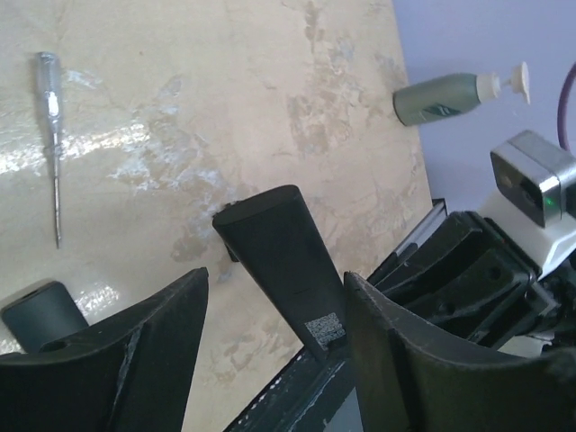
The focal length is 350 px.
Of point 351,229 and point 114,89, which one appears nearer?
point 114,89

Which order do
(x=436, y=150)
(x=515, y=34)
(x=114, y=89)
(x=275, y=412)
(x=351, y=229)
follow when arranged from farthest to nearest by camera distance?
(x=436, y=150) → (x=515, y=34) → (x=351, y=229) → (x=275, y=412) → (x=114, y=89)

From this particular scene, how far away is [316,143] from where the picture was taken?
47.9 cm

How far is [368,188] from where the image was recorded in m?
0.58

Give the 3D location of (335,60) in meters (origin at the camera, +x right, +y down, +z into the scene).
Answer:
(0.062, -0.236, 0.522)

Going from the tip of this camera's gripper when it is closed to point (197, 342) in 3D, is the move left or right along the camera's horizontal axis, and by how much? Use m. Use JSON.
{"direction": "left", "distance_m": 0.028}

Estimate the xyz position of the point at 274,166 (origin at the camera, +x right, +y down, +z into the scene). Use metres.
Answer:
(-0.023, -0.062, 0.417)

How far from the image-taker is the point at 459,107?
1.962 ft

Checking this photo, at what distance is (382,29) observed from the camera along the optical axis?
25.21 inches

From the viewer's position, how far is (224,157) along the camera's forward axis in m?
0.36

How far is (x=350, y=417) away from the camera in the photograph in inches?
19.64

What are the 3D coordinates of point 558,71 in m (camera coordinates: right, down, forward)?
(0.448, -0.250, 0.588)

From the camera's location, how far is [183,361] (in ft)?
0.37

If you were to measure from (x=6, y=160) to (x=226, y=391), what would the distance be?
276 mm

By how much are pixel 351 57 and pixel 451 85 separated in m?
0.18

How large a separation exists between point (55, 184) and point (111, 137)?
0.06 metres

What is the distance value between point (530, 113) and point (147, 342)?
0.76 meters

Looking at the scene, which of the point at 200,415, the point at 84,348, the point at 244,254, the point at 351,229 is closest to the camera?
the point at 84,348

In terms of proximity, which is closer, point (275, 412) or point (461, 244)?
point (461, 244)

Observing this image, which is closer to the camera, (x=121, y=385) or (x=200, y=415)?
(x=121, y=385)

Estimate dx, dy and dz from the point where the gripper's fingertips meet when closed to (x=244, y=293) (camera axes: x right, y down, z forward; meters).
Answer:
(-0.045, 0.056, 0.228)

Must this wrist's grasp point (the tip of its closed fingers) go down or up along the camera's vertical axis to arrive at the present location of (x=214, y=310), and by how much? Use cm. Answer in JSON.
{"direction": "down", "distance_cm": 6.7}

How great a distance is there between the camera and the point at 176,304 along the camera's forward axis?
0.11m

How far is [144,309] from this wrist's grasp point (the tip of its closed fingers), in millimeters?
61

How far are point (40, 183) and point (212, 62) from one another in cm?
20.1

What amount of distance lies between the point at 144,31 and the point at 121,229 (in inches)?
6.84

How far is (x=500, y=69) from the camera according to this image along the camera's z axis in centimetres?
63.6
